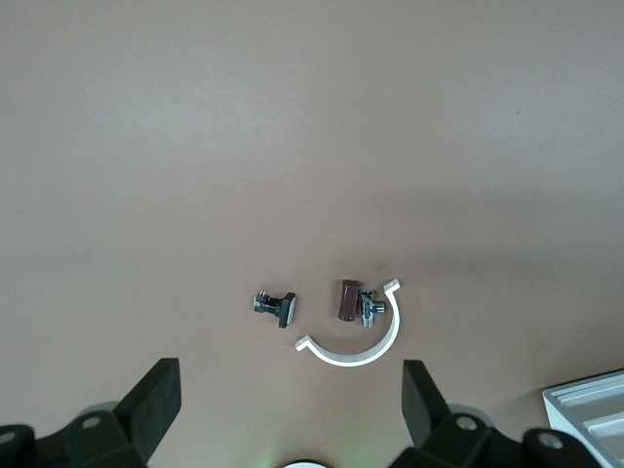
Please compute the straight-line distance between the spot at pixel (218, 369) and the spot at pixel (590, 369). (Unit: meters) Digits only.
0.633
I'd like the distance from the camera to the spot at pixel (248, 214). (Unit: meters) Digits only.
0.590
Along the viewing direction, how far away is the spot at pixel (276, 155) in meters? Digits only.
0.569
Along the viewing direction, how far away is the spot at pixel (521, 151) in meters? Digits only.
0.557
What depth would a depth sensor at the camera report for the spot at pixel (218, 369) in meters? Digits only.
0.653
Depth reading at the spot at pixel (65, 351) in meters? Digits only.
0.653
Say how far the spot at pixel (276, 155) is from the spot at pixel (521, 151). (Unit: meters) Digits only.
0.364
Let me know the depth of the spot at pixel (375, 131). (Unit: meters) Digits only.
0.557
